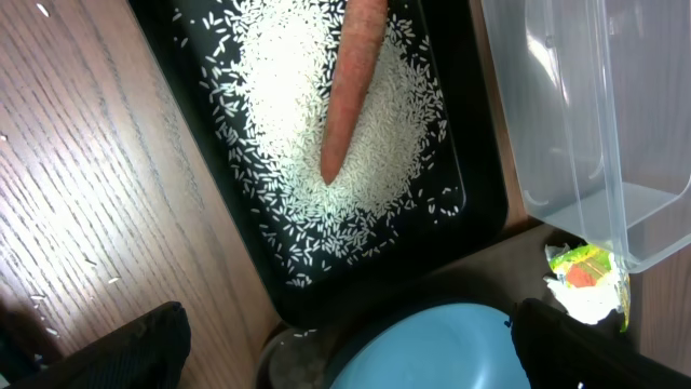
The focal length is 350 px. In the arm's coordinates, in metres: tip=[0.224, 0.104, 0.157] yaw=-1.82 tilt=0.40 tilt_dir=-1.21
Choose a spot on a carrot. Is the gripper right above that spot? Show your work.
Carrot: pixel (363, 31)
Going straight down, the gripper lands at: (270, 190)
Gap right in the image ≈ 0.056 m
Gap up in the image ≈ 0.103 m
Image right, in the arm's axes = (cos(yaw), sin(yaw)) = (cos(-1.82), sin(-1.82)) = (-0.247, -0.969)
Image up, in the arm's axes = (-sin(yaw), cos(yaw)) = (0.969, -0.247)
Move = gap right × image right + gap up × image up = 0.056 × (-0.247, -0.969) + 0.103 × (0.969, -0.247) = (0.086, -0.080) m
New position = tip + move = (0.224, 0.104) + (0.086, -0.080) = (0.310, 0.024) m
Length of the move = √(0.086² + (-0.080)²) = 0.117 m
Lined up (within 0.02 m)? 0.117 ≥ 0.02, so no
